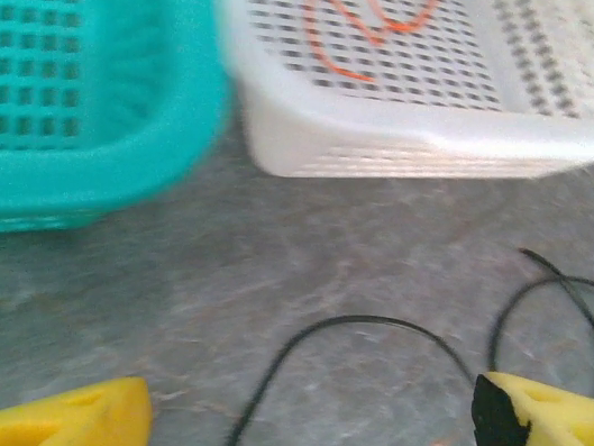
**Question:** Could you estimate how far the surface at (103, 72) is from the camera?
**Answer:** It's roughly 21.0 cm from the lens.

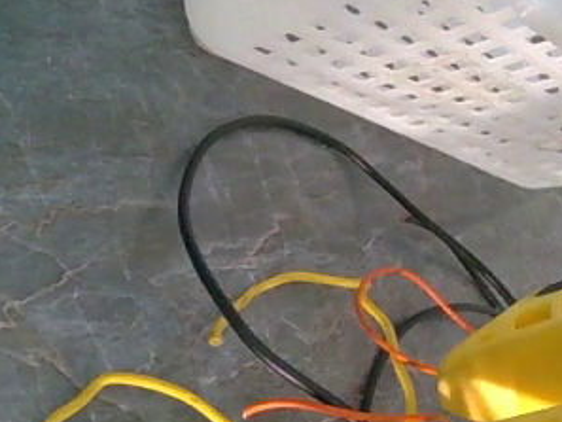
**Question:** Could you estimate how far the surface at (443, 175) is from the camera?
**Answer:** It's roughly 31.3 cm from the lens.

